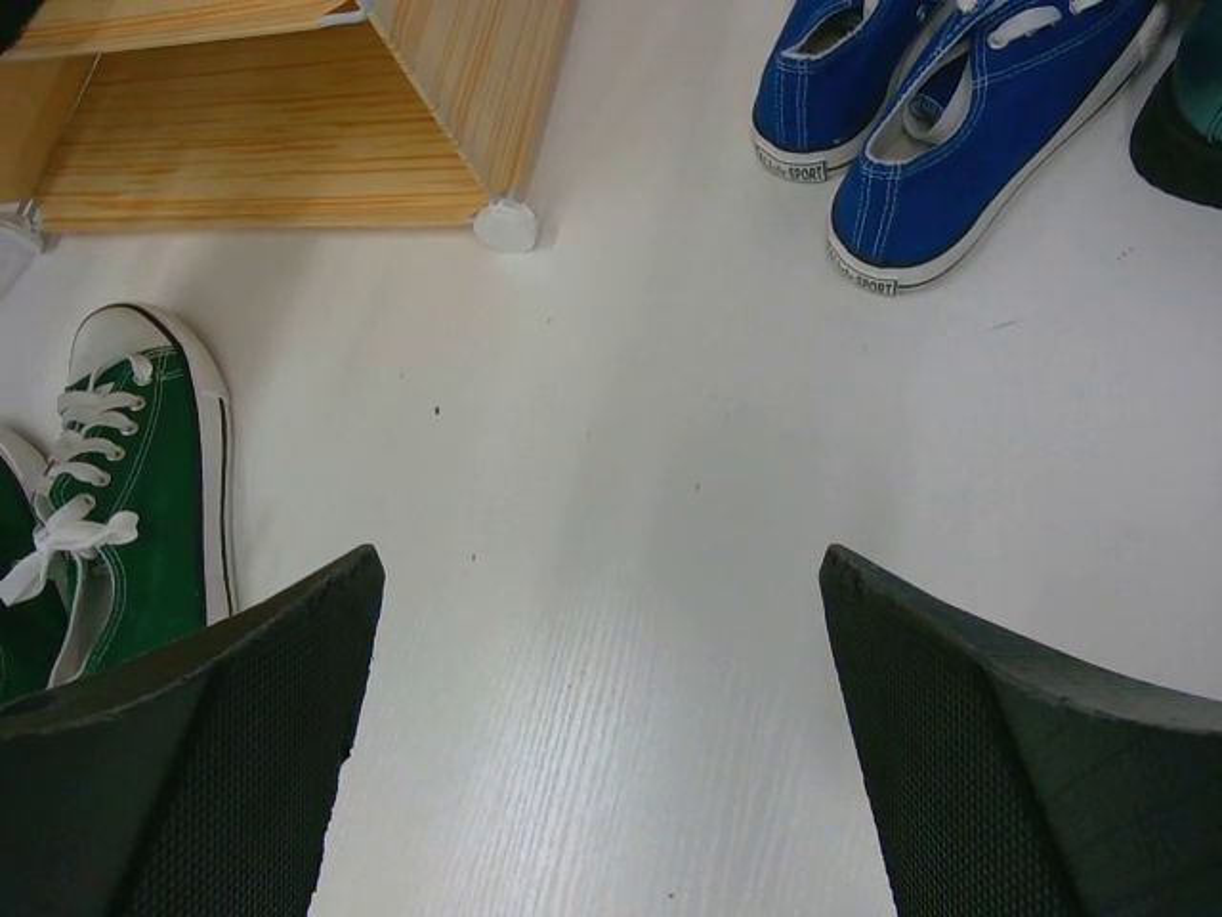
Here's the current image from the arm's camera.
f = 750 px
[request] Should the camera swing left or right to bring the green sneaker at x=134, y=488 toward the centre of the view?
[reply] left
[request] If the wrist turned the camera toward the green sneaker at x=134, y=488, would it be turning right or left?
[reply] left
[request] If a robot misplaced the white round corner connector at x=506, y=224 onto the blue sneaker at x=1012, y=75's location, which direction in the image fixes it, right or left?
[reply] left
[request] Which direction should the white round corner connector at x=506, y=224 be nudged, right or left, to bring it sideways toward the blue sneaker at x=1012, y=75 in the picture?
[reply] right
